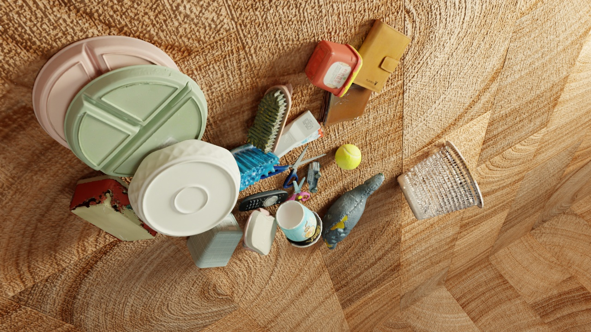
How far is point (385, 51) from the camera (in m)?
0.860
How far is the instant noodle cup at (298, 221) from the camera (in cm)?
111.5
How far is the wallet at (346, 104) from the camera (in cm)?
94.0
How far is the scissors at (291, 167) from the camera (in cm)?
101.6
